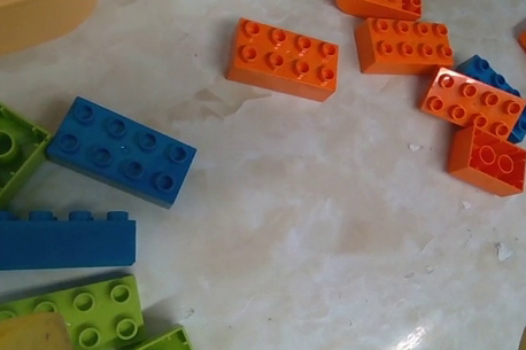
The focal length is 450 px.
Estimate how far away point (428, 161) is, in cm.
30.8
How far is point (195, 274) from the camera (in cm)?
23.8
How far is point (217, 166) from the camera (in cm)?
25.5
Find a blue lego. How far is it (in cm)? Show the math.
Pixel: (98, 142)
Edges: (61, 126), (183, 181)
Apparent size = sqrt((183 - 61)**2 + (181 - 126)**2) = 134 px
Real size ~ 6.3 cm
Distance = focal length * real size / apparent size = 450 * 6.3 / 134 = 21.2 cm
